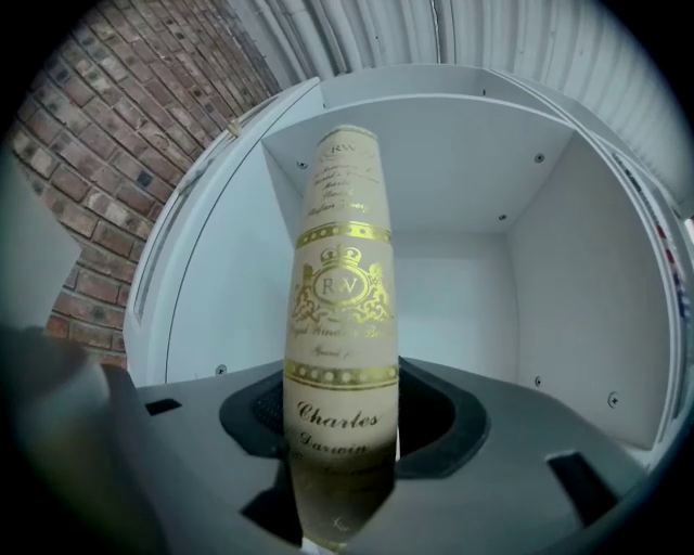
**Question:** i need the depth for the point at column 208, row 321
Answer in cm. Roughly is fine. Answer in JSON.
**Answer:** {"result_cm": 13}

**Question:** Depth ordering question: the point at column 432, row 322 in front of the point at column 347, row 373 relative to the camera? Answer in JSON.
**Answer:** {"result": false}

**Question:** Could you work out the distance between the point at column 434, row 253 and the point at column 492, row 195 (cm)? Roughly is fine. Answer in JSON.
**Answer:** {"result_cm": 14}

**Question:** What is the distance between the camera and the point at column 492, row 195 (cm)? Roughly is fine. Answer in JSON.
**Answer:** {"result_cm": 18}

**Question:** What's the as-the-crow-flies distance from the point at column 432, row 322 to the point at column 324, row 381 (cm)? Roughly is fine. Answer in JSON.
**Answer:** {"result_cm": 25}

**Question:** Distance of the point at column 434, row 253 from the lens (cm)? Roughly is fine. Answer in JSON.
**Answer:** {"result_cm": 29}

